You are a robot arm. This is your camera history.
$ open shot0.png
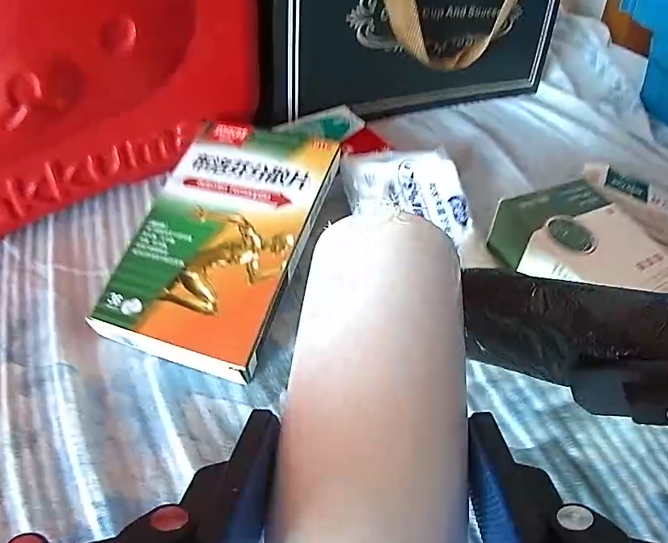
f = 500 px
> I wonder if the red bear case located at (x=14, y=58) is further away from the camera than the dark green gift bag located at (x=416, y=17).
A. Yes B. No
B.
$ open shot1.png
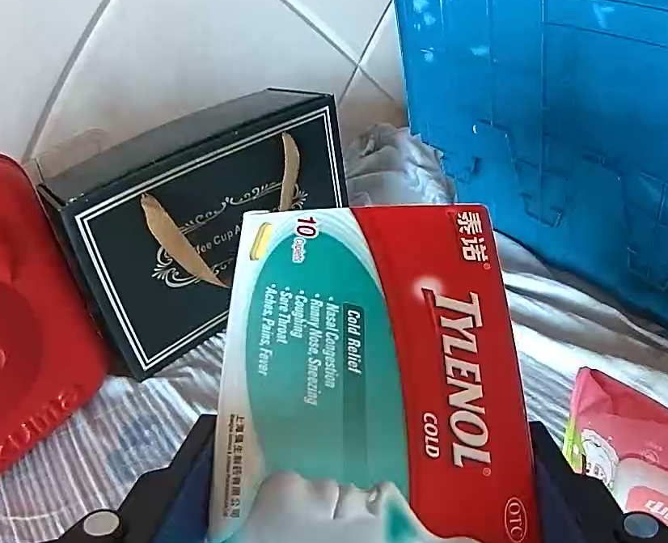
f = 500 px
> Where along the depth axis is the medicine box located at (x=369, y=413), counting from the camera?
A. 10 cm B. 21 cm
A.
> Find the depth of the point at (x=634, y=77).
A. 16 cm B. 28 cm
B.
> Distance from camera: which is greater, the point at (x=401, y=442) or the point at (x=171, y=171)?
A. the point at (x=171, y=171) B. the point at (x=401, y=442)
A.
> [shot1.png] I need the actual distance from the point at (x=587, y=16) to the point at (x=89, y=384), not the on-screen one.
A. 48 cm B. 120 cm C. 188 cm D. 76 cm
A.
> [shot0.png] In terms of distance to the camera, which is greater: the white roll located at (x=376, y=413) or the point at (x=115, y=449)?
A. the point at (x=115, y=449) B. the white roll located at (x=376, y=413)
A.
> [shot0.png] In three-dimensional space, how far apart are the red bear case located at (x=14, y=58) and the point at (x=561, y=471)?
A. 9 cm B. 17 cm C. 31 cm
C.
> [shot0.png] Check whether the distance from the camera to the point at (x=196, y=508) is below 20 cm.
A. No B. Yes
B.
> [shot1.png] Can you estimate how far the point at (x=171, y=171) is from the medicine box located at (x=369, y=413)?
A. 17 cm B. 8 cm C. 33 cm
C.
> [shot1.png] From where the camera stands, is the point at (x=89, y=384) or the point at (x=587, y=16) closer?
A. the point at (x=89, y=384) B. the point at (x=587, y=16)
B.
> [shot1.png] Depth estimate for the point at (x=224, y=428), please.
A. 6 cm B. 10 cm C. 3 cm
B.
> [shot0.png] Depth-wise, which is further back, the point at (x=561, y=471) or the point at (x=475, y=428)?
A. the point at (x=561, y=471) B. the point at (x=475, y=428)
A.
